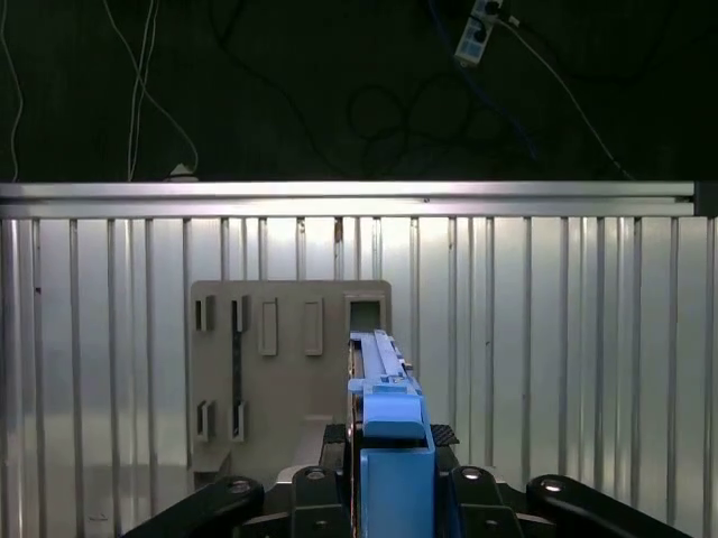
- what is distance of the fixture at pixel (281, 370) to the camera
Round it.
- 46 cm
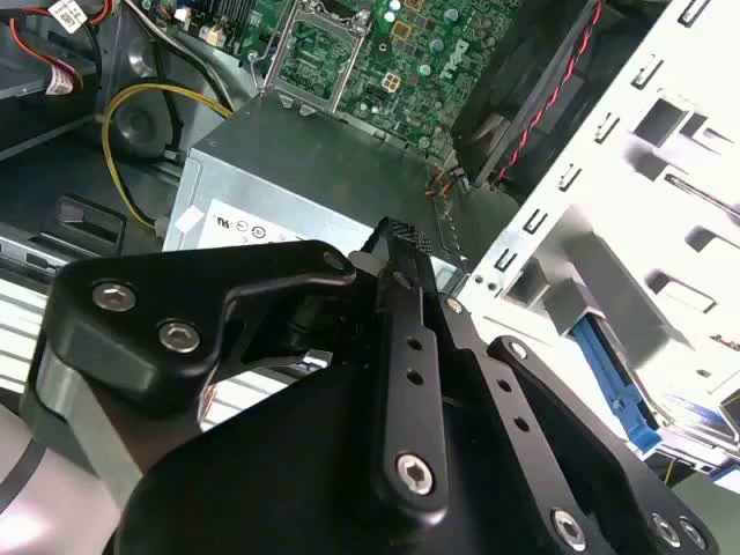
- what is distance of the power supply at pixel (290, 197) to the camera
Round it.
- 21 cm
